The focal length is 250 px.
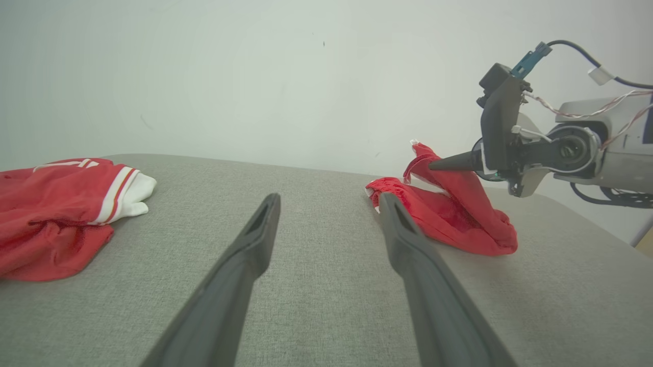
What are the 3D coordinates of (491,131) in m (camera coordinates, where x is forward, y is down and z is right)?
(0.238, -0.061, 0.159)

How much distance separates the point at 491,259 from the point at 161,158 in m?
0.573

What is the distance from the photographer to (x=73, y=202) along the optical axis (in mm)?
236

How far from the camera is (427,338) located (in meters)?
0.061

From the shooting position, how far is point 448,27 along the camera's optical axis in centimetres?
58.2

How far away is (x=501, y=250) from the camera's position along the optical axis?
0.324 meters

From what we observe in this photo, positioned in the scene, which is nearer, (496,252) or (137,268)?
(137,268)

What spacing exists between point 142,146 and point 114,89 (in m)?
0.138

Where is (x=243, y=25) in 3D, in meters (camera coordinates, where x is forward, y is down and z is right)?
(0.535, -0.374, -0.189)

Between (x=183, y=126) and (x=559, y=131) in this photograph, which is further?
(x=183, y=126)

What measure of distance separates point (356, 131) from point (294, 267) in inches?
19.25

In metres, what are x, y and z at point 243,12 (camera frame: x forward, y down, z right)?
(0.525, -0.395, -0.186)

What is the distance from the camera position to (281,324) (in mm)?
210

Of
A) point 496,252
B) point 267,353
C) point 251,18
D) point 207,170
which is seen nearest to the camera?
point 267,353

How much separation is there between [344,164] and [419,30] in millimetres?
372

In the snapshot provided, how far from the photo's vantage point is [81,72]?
1.735ft

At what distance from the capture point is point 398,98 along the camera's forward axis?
2.104ft

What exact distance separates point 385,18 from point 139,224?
0.630m

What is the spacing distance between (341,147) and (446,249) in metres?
0.427

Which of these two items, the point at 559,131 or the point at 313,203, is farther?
the point at 313,203

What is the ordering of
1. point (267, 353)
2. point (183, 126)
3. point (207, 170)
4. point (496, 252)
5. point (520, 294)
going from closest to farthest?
point (267, 353) < point (520, 294) < point (496, 252) < point (207, 170) < point (183, 126)

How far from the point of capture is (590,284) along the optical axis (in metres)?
0.315

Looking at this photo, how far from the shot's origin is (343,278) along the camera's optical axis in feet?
0.848
